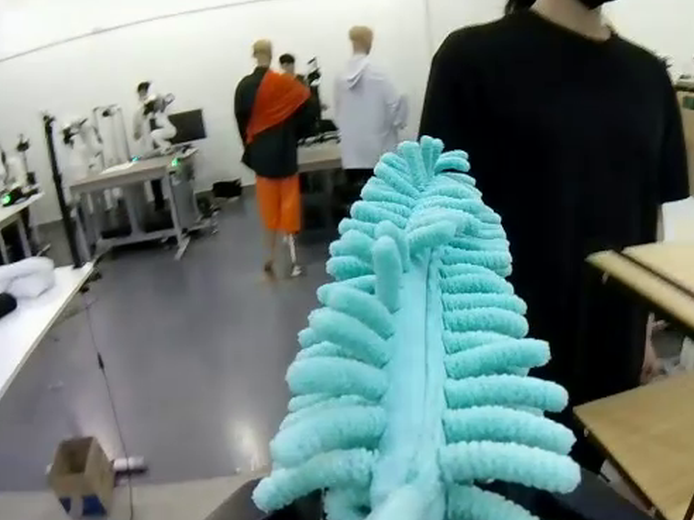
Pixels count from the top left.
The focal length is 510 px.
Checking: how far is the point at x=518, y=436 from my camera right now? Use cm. 8.8
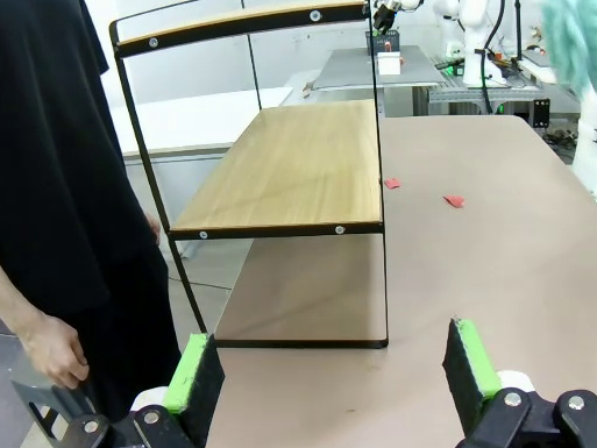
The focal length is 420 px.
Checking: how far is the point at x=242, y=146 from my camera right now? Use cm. 55.6
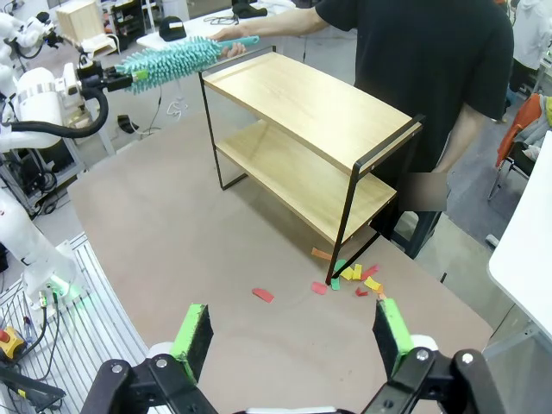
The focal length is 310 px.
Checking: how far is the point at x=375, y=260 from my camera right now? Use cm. 71.6
